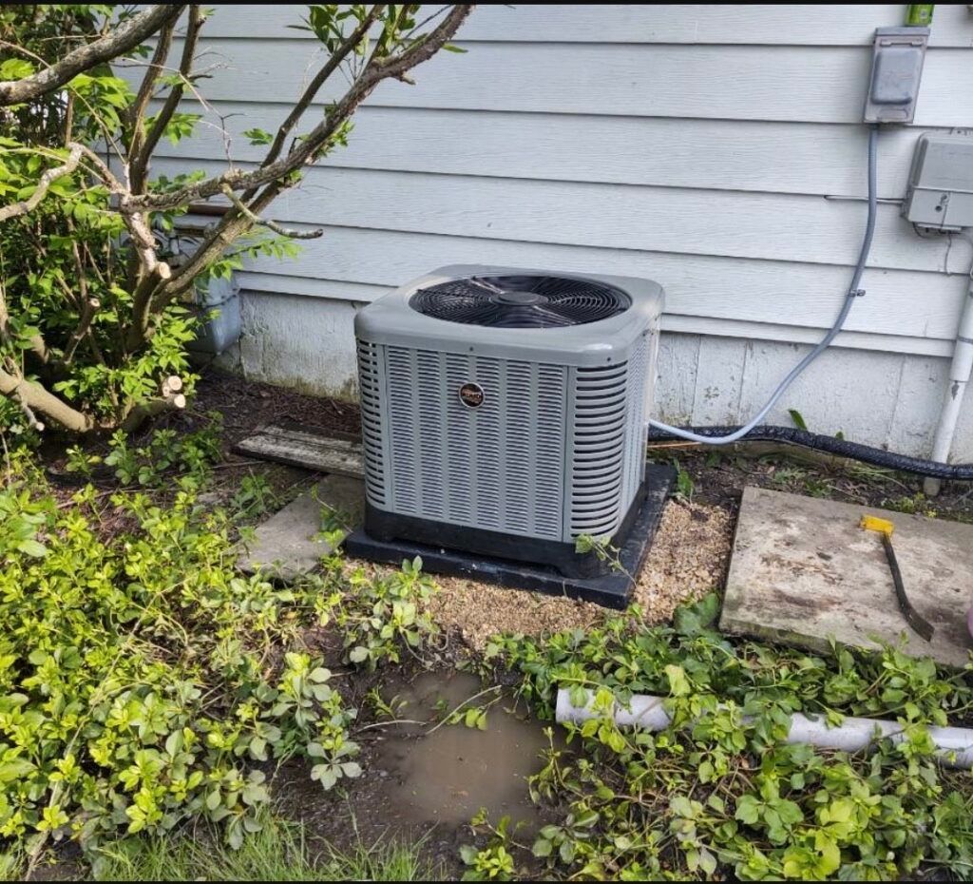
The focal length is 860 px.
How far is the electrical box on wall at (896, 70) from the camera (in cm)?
256.1
